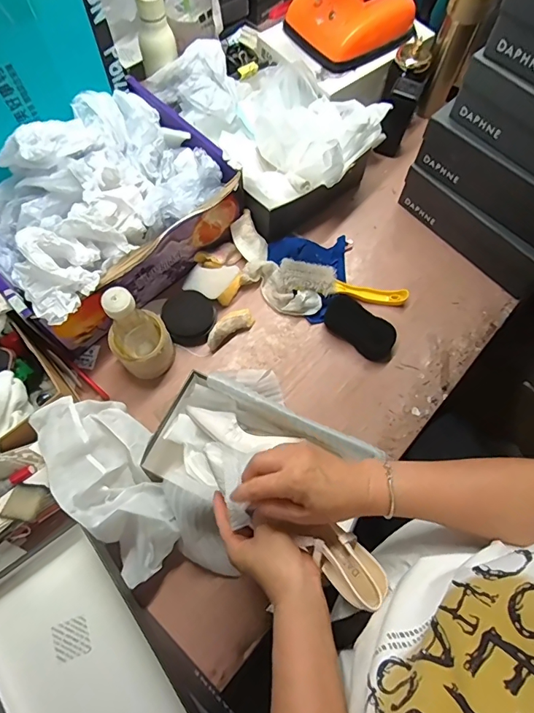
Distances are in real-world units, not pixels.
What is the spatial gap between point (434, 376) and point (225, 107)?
24.74 inches

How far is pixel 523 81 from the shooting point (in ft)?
1.88

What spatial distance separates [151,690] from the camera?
0.45 metres

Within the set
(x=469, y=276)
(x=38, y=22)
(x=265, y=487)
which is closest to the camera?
(x=265, y=487)

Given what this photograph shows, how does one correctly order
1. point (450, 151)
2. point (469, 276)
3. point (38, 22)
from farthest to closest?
point (469, 276) > point (450, 151) > point (38, 22)

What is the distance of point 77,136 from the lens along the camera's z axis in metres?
0.65

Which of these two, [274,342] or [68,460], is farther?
[274,342]

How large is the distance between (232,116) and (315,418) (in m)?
0.60

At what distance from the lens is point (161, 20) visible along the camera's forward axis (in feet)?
2.46

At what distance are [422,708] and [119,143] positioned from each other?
0.80 metres

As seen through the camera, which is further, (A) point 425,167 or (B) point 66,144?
(A) point 425,167

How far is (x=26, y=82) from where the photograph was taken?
61.9 centimetres

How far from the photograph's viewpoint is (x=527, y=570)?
0.26m

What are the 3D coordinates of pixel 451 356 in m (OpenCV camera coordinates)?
(0.314, 0.001, 0.719)

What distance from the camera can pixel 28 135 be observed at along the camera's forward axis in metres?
0.61

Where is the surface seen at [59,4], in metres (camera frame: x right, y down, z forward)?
(-0.285, -0.482, 0.592)

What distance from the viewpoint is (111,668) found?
470 millimetres

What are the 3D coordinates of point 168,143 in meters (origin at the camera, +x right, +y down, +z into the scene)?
(-0.166, -0.357, 0.718)

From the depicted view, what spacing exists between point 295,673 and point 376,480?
0.575ft

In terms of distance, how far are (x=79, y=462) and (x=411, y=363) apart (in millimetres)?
536

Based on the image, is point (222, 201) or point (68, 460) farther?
point (222, 201)

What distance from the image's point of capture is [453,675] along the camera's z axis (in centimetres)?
24.0

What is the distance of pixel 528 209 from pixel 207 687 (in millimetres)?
821
